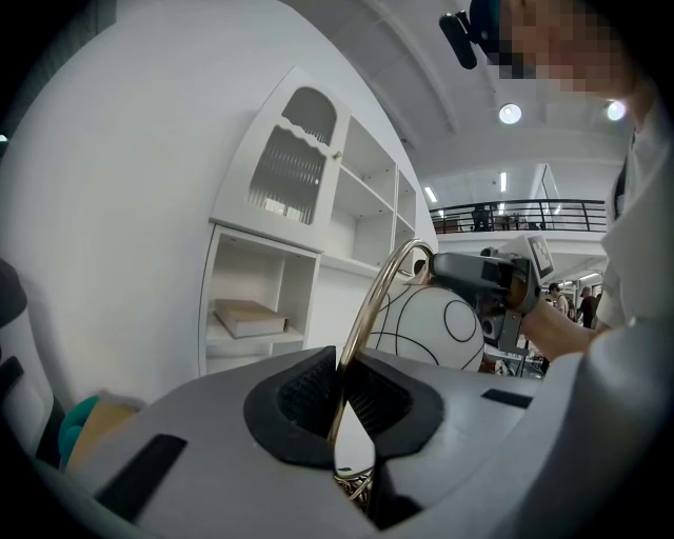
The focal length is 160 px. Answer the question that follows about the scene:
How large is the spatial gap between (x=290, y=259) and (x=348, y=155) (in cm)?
68.0

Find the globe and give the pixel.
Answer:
(433,326)

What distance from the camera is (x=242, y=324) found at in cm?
32.2

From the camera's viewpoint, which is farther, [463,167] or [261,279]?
[463,167]

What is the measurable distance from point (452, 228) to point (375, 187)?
4347mm

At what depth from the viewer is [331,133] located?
44.9cm

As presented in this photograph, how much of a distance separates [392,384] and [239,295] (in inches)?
23.10

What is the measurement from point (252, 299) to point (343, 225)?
579 millimetres

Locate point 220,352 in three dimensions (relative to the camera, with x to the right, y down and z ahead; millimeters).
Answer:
(-422, 301, 454)

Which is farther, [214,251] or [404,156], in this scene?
[404,156]

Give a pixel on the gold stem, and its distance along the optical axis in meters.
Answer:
[377, 296], 0.098 meters

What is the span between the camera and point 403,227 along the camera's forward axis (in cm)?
91.0

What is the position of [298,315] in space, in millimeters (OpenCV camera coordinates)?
(-122, 144, 470)

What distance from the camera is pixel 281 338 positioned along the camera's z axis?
39.0cm

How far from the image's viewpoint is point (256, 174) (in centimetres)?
31.3

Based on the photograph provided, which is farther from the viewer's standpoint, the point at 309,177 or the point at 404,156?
the point at 404,156

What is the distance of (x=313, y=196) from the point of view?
1.384ft

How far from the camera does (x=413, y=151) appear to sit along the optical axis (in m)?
3.951

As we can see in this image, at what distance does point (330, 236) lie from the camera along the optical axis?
0.784 m
